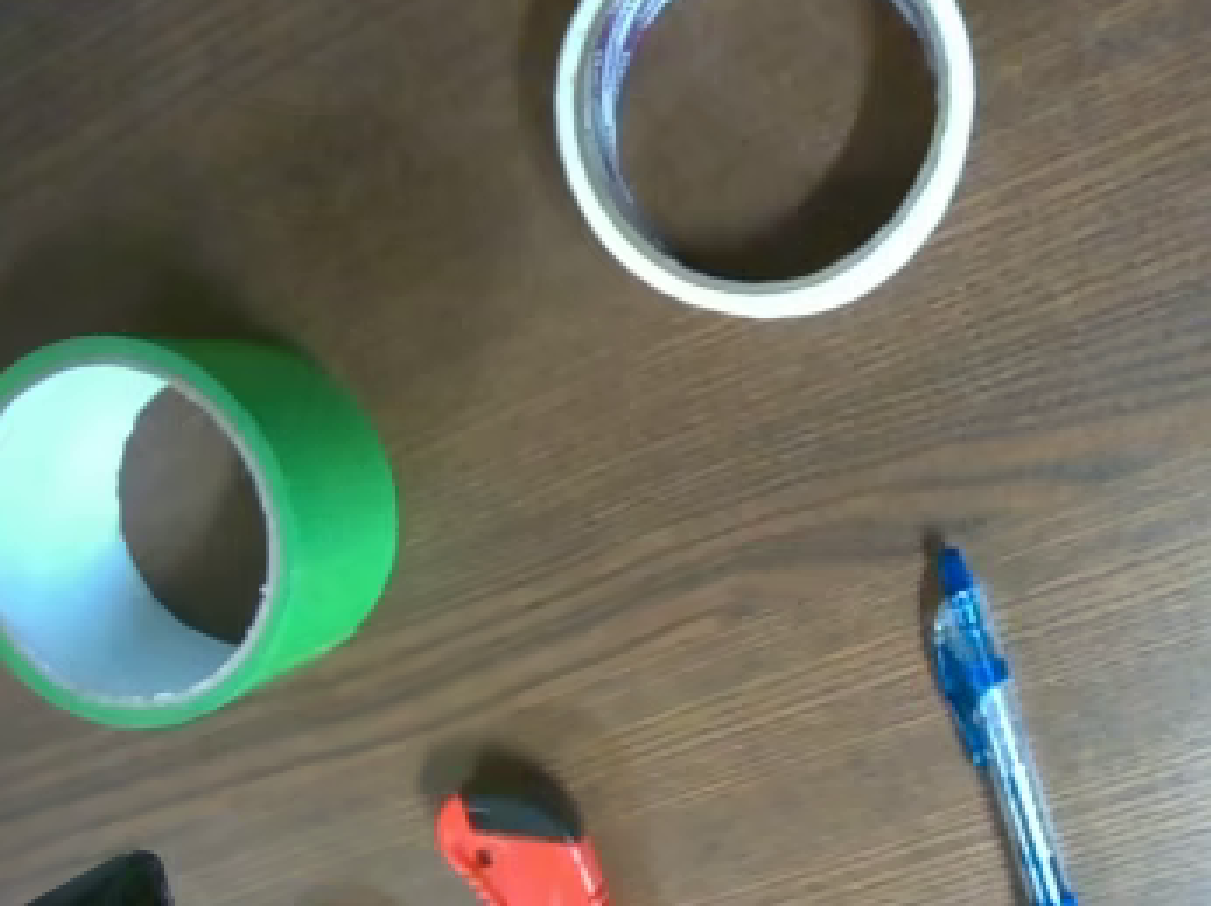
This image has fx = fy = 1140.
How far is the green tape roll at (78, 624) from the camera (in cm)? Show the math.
True size ≈ 8.6 cm
Edge pixels: (171, 341), (171, 722)
Apparent size = 722 - 341 = 381 px
Distance from the camera = focal length · true size / apparent size = 1140 · 8.6 / 381 = 25.7 cm
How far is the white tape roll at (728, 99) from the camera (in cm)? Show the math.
True size ≈ 9.0 cm
Edge pixels: (558, 99), (974, 99)
Apparent size = 974 - 558 = 416 px
Distance from the camera = focal length · true size / apparent size = 1140 · 9.0 / 416 = 24.7 cm
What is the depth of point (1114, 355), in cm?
26.0
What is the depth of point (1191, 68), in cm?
25.0
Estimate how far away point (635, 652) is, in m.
0.29
